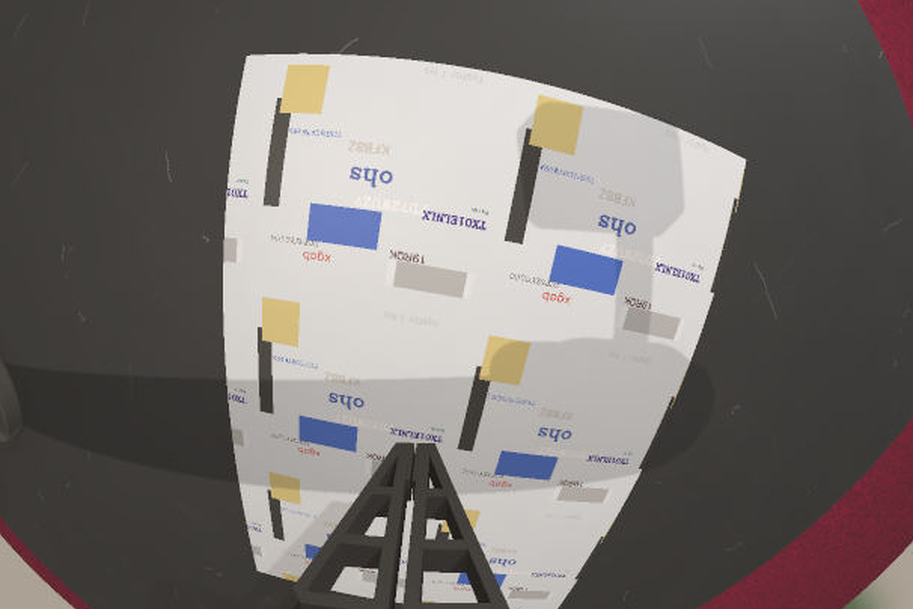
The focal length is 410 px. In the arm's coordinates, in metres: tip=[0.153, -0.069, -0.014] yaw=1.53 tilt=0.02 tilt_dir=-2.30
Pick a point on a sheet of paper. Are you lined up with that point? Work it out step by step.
Sheet of paper: at (457, 305)
Spot straight below the gripper: (424, 394)
Gap right in the image: about 0.013 m
Gap up in the image: about 0.040 m
Image right, in the arm's axes = (cos(yaw), sin(yaw)) = (cos(1.53), sin(1.53)) = (0.041, 0.999)
Image up, in the arm's axes = (-sin(yaw), cos(yaw)) = (-0.999, 0.041)
Move = gap right * image right + gap up * image up = 0.013 * (0.041, 0.999) + 0.040 * (-0.999, 0.041) = (-0.039, 0.015) m
New position = tip + move = (0.153, -0.069) + (-0.039, 0.015) = (0.114, -0.054) m
Distance to move = sqrt((-0.039)^2 + 0.015^2) = 0.042 m
Lined up (within 0.02 m)? 0.042 >= 0.02, so no
